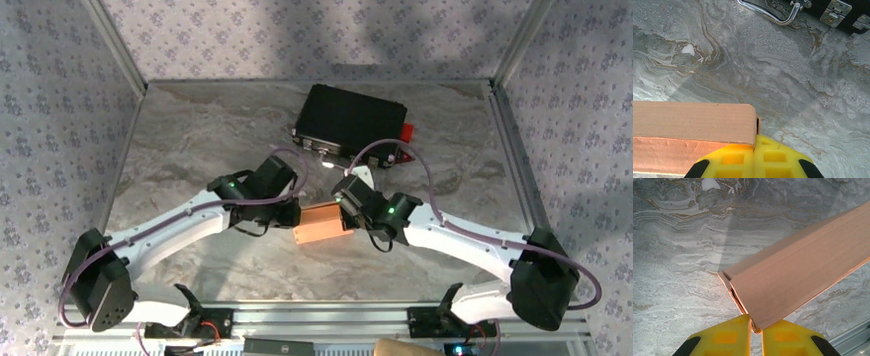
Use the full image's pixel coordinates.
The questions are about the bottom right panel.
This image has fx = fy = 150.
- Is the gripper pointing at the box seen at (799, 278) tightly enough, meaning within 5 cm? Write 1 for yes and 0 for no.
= 1
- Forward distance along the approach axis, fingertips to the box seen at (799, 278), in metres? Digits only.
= 0.022
